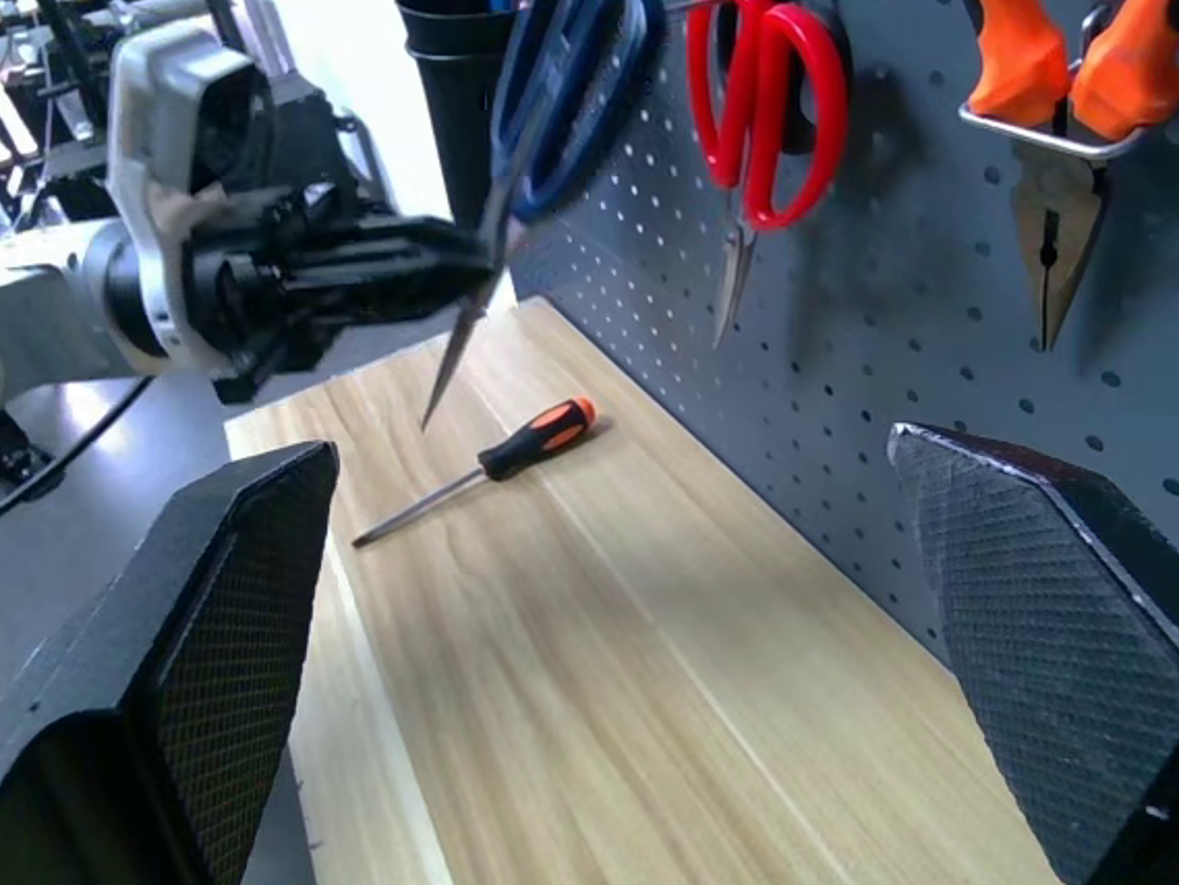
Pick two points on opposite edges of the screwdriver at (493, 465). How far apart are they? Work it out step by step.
Actual span ≈ 17.9 cm
Opposite edges: (356, 546), (594, 407)
Span in the image = √((594 − 356)² + (546 − 407)²) = 276 px
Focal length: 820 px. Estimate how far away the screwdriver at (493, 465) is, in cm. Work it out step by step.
Depth = focal length × actual span ÷ span in the image = 820 × 17.9 ÷ 276 = 53.2 cm
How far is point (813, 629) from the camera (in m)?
0.40
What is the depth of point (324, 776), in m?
0.39
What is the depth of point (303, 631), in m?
0.09
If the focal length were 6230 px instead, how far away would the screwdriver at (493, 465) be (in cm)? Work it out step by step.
Depth = focal length × actual span ÷ span in the image = 6230 × 17.9 ÷ 276 = 404.0 cm
